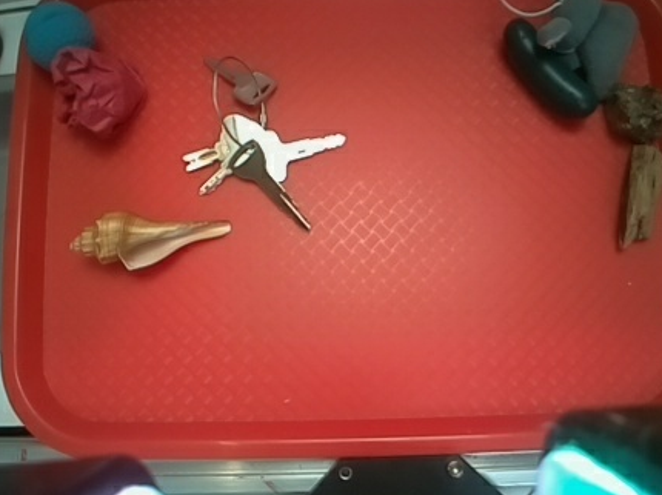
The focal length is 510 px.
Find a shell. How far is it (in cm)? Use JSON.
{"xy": [145, 239], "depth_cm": 27.4}
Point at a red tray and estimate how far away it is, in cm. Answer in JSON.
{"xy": [356, 378], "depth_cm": 28.7}
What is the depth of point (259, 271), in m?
0.29
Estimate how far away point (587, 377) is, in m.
0.29
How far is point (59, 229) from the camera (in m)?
0.29
